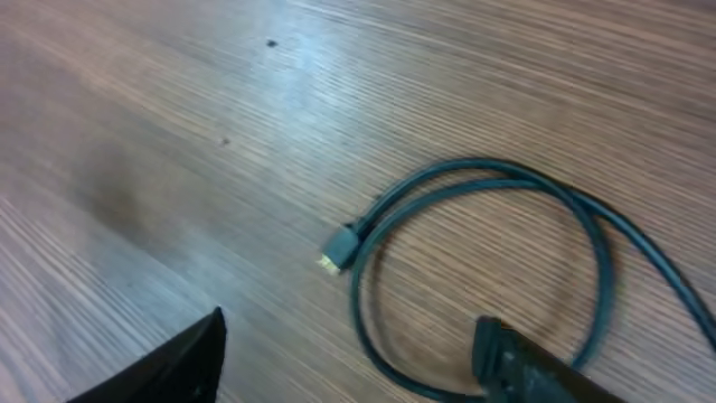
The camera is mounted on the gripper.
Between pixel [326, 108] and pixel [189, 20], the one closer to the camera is pixel [326, 108].
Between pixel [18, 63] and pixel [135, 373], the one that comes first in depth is pixel [135, 373].
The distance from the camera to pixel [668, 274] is 14.9 cm.
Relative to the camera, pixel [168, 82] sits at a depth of 24.1 cm.
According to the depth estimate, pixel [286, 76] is 21.2 cm from the camera.
